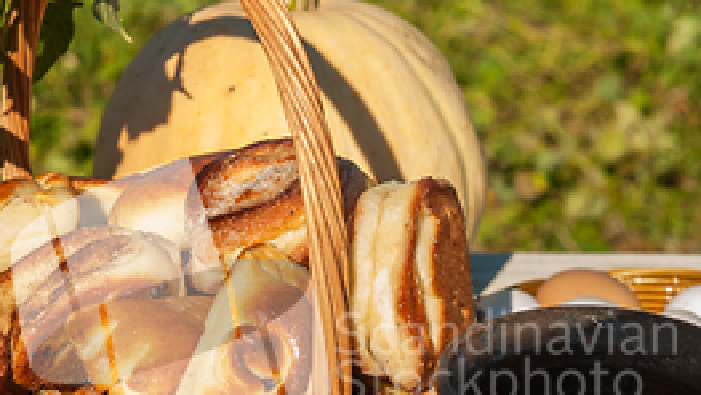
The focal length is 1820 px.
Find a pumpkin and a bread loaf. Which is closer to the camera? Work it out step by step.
Pumpkin: at (246, 108), depth ≈ 113.7 cm
Bread loaf: at (409, 281), depth ≈ 83.5 cm
Comparison: 83.5 < 113.7
Closer to the camera: bread loaf
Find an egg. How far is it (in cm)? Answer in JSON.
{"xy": [585, 289], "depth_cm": 107.3}
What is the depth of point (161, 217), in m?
0.90
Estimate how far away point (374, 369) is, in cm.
83.8
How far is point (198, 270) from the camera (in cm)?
88.3
